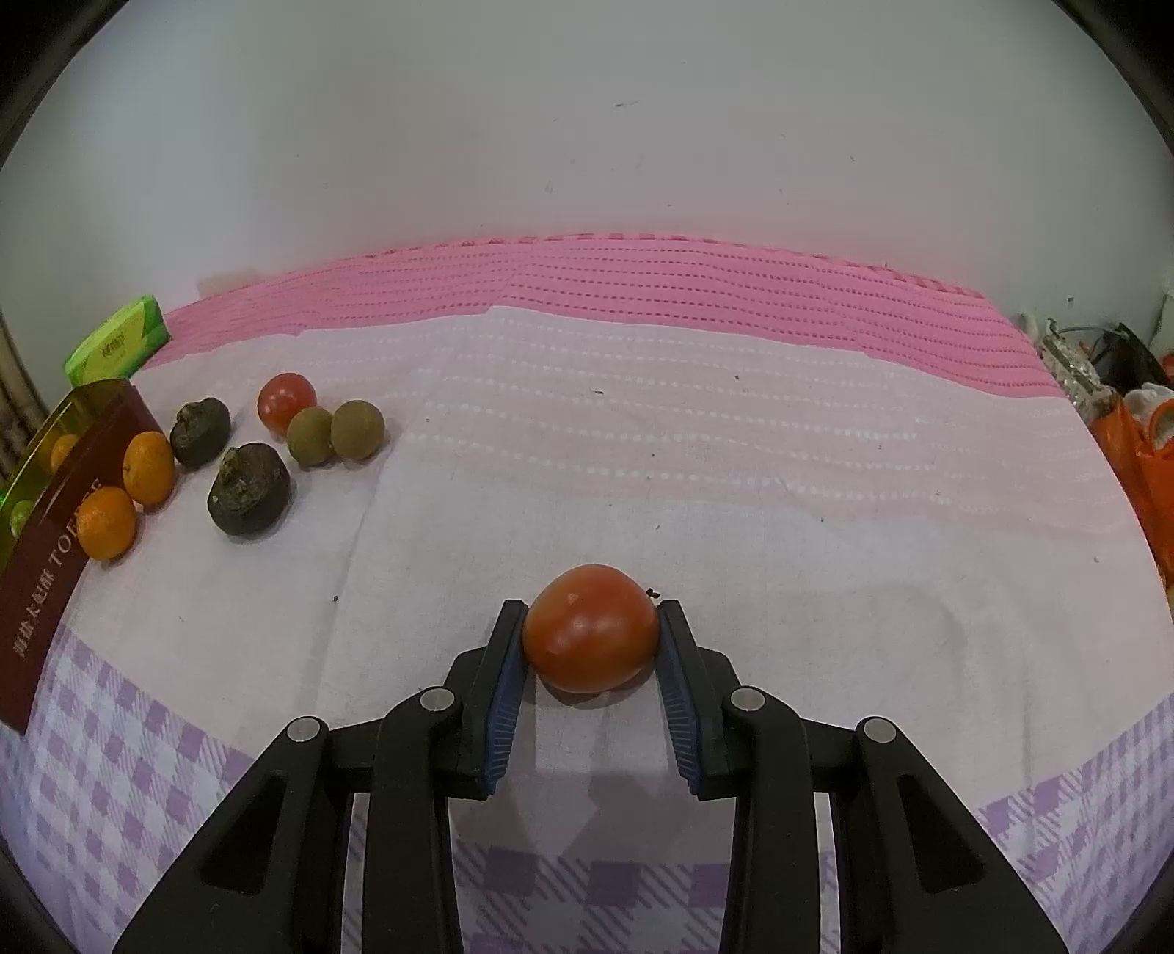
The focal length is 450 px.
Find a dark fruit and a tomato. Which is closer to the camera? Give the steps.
Dark fruit: at (250, 488), depth ≈ 14.0 cm
Tomato: at (588, 630), depth ≈ 10.0 cm
Comparison: 10.0 < 14.0
Closer: tomato
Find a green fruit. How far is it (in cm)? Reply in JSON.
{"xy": [356, 428], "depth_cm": 16.1}
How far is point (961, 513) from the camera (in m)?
0.150
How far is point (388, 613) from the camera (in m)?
0.121
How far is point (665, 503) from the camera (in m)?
0.156
